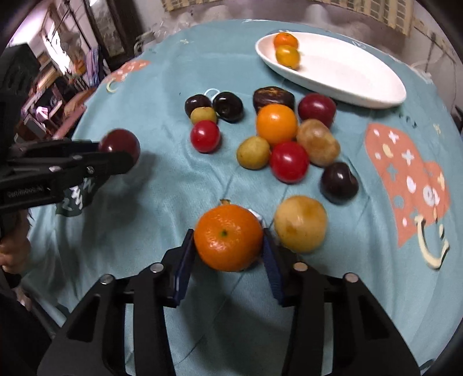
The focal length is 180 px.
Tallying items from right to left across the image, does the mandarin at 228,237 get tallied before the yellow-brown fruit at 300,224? no
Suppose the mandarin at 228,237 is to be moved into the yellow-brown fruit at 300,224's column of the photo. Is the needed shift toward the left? no
